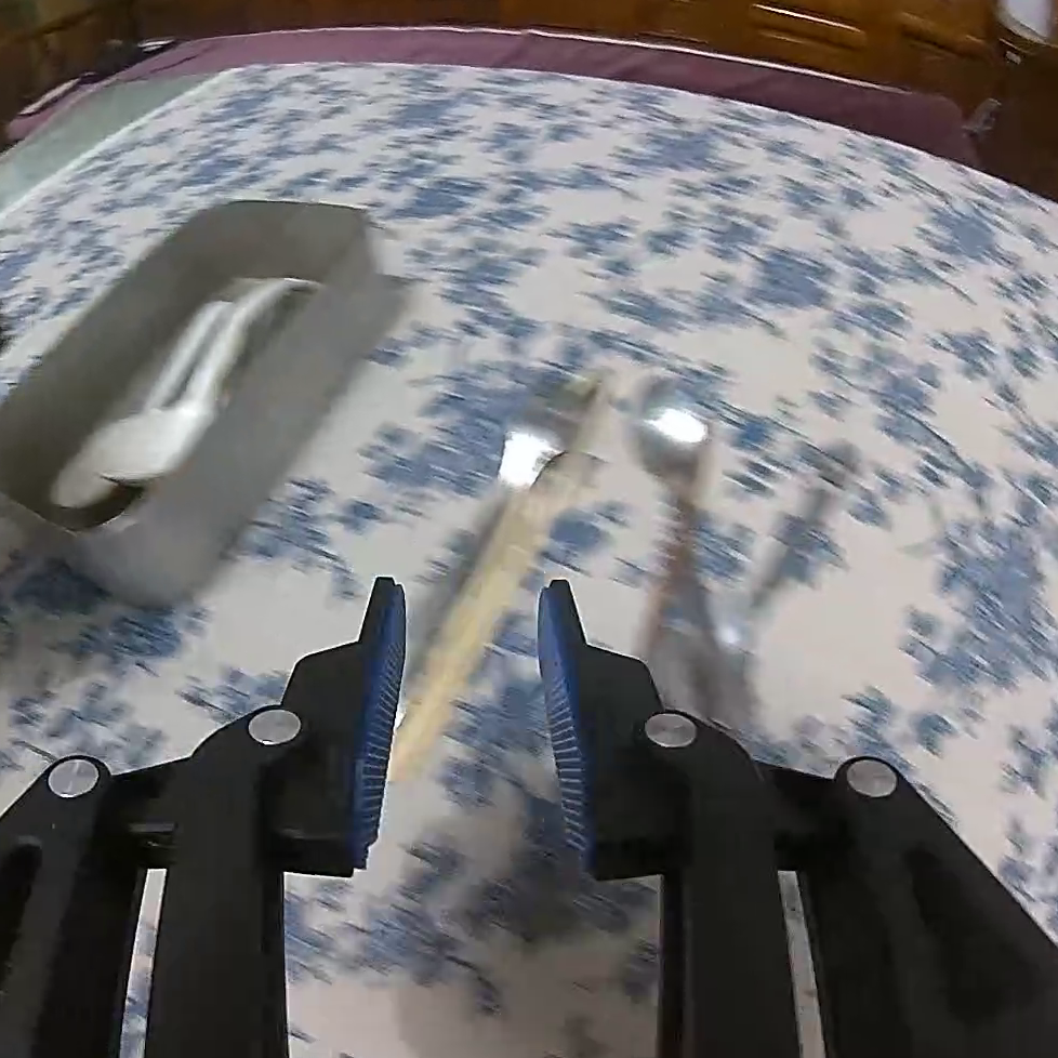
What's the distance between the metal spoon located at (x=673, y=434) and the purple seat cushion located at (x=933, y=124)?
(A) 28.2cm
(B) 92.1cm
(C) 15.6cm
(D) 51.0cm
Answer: B
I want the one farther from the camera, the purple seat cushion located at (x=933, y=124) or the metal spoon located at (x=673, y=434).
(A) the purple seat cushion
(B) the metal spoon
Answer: A
